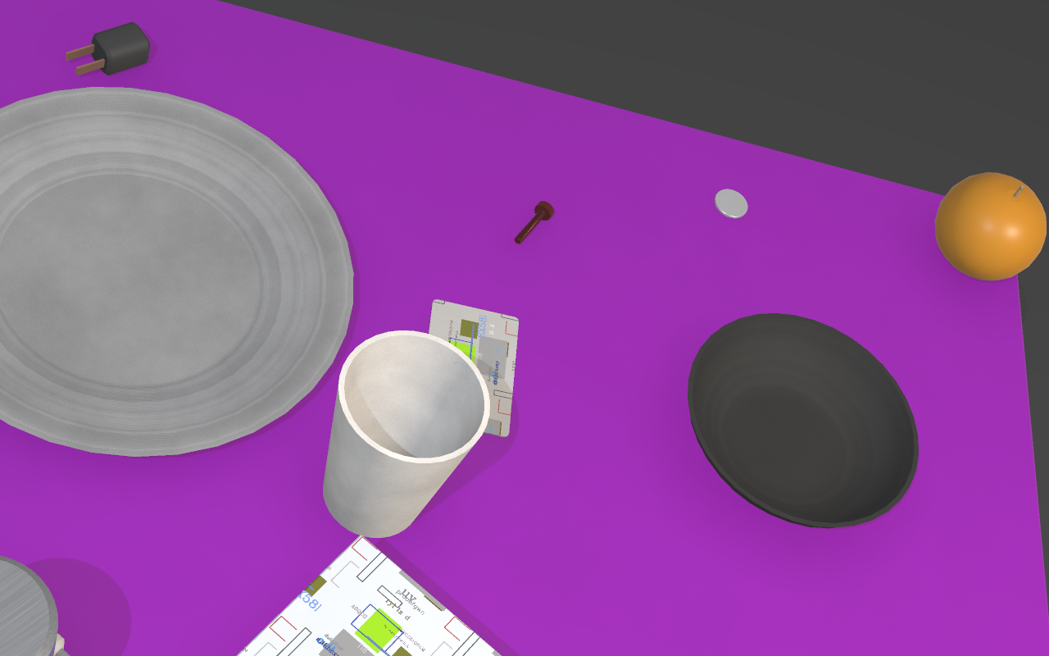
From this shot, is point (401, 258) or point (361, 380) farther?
point (401, 258)

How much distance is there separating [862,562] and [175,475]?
0.40m

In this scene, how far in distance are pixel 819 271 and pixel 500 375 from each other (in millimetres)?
249

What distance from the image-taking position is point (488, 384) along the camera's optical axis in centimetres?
105.9

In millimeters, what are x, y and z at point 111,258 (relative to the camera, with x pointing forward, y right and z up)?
(1031, -236, 40)

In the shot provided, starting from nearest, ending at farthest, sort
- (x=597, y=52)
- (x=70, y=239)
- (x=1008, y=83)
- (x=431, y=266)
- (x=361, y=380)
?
(x=361, y=380)
(x=70, y=239)
(x=431, y=266)
(x=597, y=52)
(x=1008, y=83)

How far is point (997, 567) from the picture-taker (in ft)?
3.58

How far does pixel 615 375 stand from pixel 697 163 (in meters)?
0.19

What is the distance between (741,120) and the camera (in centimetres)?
225.8

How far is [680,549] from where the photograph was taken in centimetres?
103.4

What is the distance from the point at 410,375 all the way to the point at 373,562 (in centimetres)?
10.8

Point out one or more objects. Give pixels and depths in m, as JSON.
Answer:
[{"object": "plug", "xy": [114, 50], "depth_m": 1.094}, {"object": "bolt", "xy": [541, 214], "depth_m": 1.134}]

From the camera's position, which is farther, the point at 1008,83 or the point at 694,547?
the point at 1008,83

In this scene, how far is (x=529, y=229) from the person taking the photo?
1.12m

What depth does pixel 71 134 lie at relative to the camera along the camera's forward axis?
1061 mm

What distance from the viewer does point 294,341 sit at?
102.3cm

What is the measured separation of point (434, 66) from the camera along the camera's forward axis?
46.86 inches

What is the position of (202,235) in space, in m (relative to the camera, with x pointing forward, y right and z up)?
(1.057, -0.189, 0.054)
